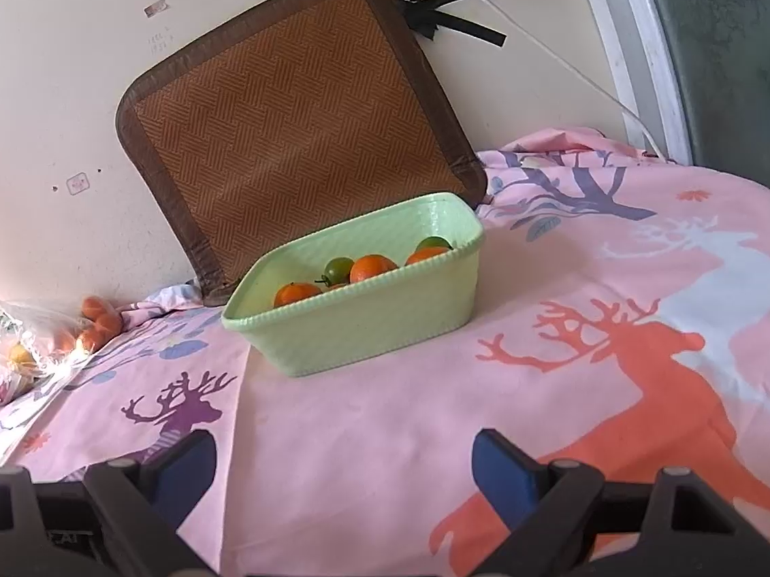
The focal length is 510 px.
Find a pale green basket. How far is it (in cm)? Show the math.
Location: (396, 309)
Opposite edges: (235, 331), (479, 248)
Span in pixels = sqrt((479 - 235)^2 + (331 - 248)^2) = 258 px
True span: about 14.5 cm
Depth = focal length * true span / span in pixels = 510 * 14.5 / 258 = 28.7 cm
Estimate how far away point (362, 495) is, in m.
0.207
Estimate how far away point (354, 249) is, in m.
0.422
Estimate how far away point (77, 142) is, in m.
0.583
